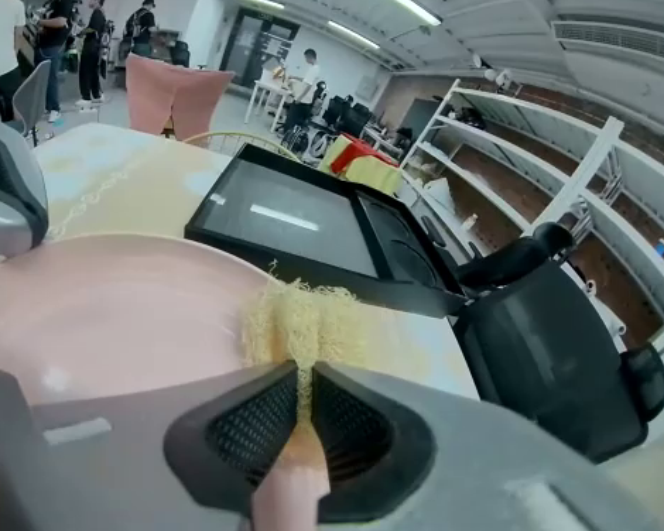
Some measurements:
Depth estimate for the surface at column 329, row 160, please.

~1625 mm

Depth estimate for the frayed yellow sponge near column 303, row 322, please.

~96 mm

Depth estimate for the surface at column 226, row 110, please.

~3139 mm

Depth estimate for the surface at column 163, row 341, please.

~97 mm

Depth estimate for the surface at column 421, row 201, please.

~2895 mm

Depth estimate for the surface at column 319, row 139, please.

~3133 mm

